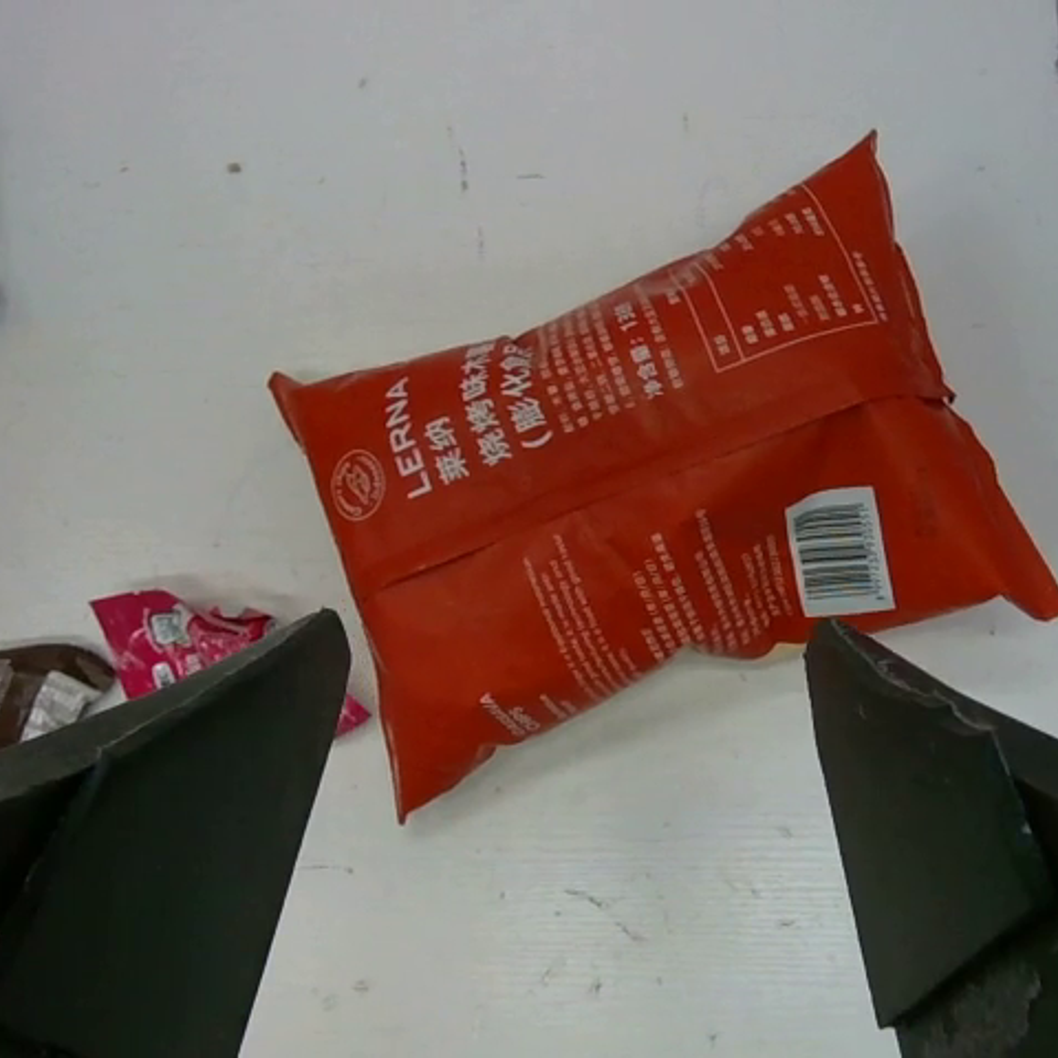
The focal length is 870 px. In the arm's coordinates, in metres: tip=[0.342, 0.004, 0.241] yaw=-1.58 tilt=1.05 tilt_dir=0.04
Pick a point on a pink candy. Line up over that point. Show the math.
Pink candy: at (181, 640)
Going straight down, the gripper lands at: (631, 660)
Offset right in the picture: about -0.199 m
Offset up in the picture: about 0.007 m
Picture right, in the arm's axes = (cos(yaw), sin(yaw)) = (cos(-1.58), sin(-1.58)) = (-0.009, -1.000)
Picture up, in the arm's axes = (-sin(yaw), cos(yaw)) = (1.000, -0.009)
Move = offset right * picture right + offset up * picture up = -0.199 * (-0.009, -1.000) + 0.007 * (1.000, -0.009) = (0.009, 0.199) m
Target = tip + move = (0.342, 0.004) + (0.009, 0.199) = (0.351, 0.203) m
Distance to move = sqrt(0.009^2 + 0.199^2) = 0.199 m
Already lined up (within 0.02 m)? 0.199 >= 0.02, so no
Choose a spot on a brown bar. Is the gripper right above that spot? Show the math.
Brown bar: at (16, 695)
Going straight down, the gripper lands at: (631, 660)
Offset right in the picture: about -0.266 m
Offset up in the picture: about -0.018 m
Picture right, in the arm's axes = (cos(yaw), sin(yaw)) = (cos(-1.58), sin(-1.58)) = (-0.009, -1.000)
Picture up, in the arm's axes = (-sin(yaw), cos(yaw)) = (1.000, -0.009)
Move = offset right * picture right + offset up * picture up = -0.266 * (-0.009, -1.000) + (-0.018) * (1.000, -0.009) = (-0.016, 0.266) m
Target = tip + move = (0.342, 0.004) + (-0.016, 0.266) = (0.326, 0.270) m
Distance to move = sqrt((-0.016)^2 + 0.266^2) = 0.266 m
Lined up (within 0.02 m)? 0.266 >= 0.02, so no
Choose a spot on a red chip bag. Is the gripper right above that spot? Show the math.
Red chip bag: at (655, 508)
Going straight down, the gripper lands at: (631, 660)
Offset right in the picture: about 0.009 m
Offset up in the picture: about 0.050 m
Picture right, in the arm's axes = (cos(yaw), sin(yaw)) = (cos(-1.58), sin(-1.58)) = (-0.009, -1.000)
Picture up, in the arm's axes = (-sin(yaw), cos(yaw)) = (1.000, -0.009)
Move = offset right * picture right + offset up * picture up = 0.009 * (-0.009, -1.000) + 0.050 * (1.000, -0.009) = (0.050, -0.009) m
Target = tip + move = (0.342, 0.004) + (0.050, -0.009) = (0.392, -0.005) m
Distance to move = sqrt(0.050^2 + (-0.009)^2) = 0.051 m
Lined up (within 0.02 m)? 0.051 >= 0.02, so no
